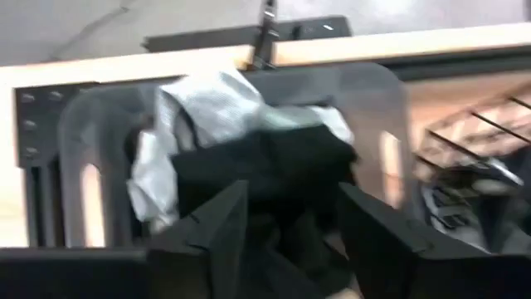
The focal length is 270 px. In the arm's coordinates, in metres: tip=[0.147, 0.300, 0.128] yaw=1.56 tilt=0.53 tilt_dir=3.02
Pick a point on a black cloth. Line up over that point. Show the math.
Black cloth: at (274, 167)
Going straight down, the gripper lands at: (278, 199)
Error right in the image ≈ -0.003 m
Error up in the image ≈ 0.019 m
Image right, in the arm's axes = (cos(yaw), sin(yaw)) = (cos(1.56), sin(1.56)) = (0.011, 1.000)
Image up, in the arm's axes = (-sin(yaw), cos(yaw)) = (-1.000, 0.011)
Move = error right * image right + error up * image up = -0.003 * (0.011, 1.000) + 0.019 * (-1.000, 0.011) = (-0.019, -0.003) m
Goal = tip + move = (0.147, 0.300) + (-0.019, -0.003) = (0.128, 0.297) m
Distance to move = sqrt((-0.019)^2 + (-0.003)^2) = 0.019 m
Already lined up (within 0.02 m)? 0.019 < 0.02, so yes
